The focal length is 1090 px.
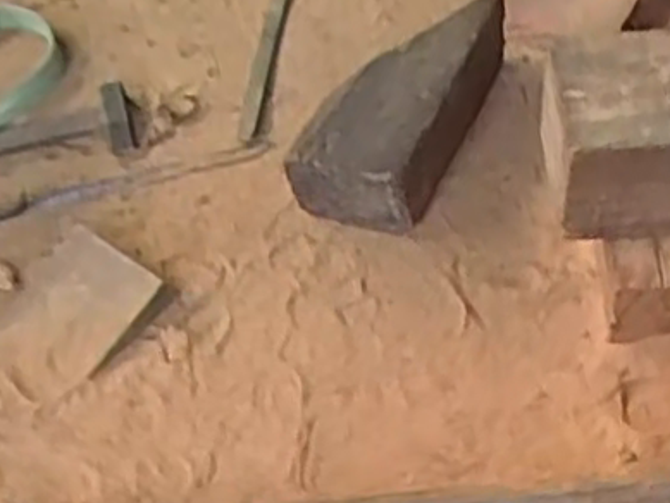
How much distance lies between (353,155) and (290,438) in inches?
15.00

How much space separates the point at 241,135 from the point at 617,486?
0.813m

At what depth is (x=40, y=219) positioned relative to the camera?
165.7 centimetres

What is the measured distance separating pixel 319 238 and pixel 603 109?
0.505 metres

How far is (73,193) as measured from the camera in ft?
5.522

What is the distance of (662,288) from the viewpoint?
131.7 centimetres

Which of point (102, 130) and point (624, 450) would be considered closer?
point (624, 450)

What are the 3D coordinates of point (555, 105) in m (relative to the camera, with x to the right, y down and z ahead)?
(0.253, -0.167, 1.251)

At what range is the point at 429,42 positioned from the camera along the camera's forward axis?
158.6 cm

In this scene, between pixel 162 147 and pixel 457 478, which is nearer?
pixel 457 478

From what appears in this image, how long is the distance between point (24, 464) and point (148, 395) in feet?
0.597

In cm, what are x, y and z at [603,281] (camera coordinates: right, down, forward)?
(35.1, 3.9, 142.4)

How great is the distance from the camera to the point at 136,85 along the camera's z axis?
1775mm

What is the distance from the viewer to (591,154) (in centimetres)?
122.2

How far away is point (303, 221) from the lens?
162.7 cm

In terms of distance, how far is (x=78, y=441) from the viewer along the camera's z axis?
4.769ft

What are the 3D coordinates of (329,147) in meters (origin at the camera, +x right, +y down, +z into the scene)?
(-0.007, -0.141, 1.483)

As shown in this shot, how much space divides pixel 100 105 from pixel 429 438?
78.0 cm

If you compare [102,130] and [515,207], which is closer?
[515,207]

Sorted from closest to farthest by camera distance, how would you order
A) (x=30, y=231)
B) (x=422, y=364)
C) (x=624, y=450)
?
(x=624, y=450) < (x=422, y=364) < (x=30, y=231)

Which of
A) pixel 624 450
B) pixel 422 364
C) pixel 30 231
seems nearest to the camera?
pixel 624 450

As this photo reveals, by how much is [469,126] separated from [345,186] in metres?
0.256

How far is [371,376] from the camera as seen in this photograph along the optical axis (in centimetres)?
146.2
